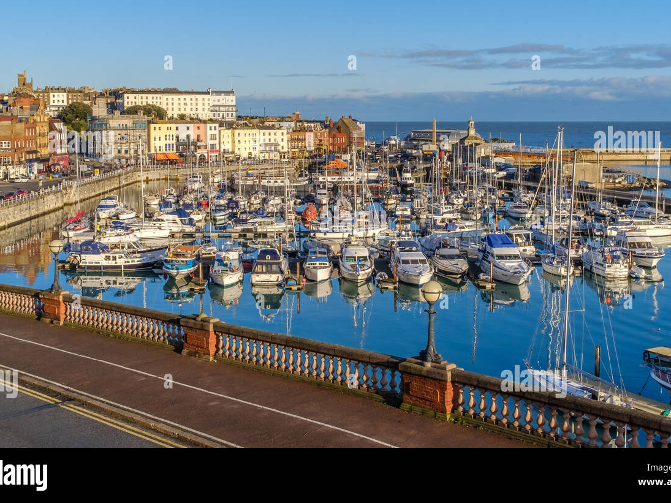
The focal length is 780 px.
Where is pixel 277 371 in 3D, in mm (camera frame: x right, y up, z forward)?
(-1156, -2387, 15460)

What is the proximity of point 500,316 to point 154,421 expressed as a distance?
33590 mm

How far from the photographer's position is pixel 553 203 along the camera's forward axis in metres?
57.2

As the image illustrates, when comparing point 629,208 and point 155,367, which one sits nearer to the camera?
point 155,367

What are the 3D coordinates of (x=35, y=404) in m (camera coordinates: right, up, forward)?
(-5.46, -2.79, 14.28)

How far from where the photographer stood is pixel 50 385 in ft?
49.9

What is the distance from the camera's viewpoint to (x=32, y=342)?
61.1 feet

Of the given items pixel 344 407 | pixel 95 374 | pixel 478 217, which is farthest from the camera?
pixel 478 217

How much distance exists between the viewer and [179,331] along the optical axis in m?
17.5

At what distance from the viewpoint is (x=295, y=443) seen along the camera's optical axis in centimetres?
1198

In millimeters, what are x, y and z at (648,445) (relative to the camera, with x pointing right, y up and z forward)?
(4280, -2652, 10539)

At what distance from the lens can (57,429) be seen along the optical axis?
42.4ft

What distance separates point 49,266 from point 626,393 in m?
46.8

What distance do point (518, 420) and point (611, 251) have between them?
44963 millimetres

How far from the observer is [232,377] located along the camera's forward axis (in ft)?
50.4

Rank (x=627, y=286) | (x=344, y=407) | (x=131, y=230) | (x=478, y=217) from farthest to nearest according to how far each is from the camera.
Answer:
(x=478, y=217) → (x=131, y=230) → (x=627, y=286) → (x=344, y=407)

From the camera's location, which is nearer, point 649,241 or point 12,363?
point 12,363

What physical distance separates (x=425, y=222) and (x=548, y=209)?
510 inches

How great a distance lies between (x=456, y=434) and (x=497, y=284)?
132 feet

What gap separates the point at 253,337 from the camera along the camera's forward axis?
52.2 feet

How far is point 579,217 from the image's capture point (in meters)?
72.6

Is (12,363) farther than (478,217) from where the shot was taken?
No

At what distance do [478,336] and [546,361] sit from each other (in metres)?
5.84
